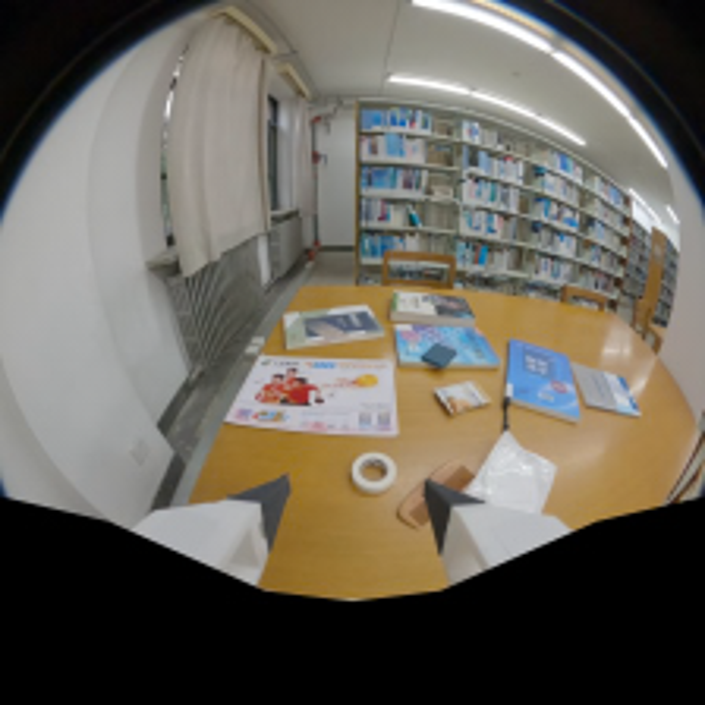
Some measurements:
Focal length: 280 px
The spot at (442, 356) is 0.017 m above the tabletop.
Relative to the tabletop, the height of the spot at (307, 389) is 0.000 m.
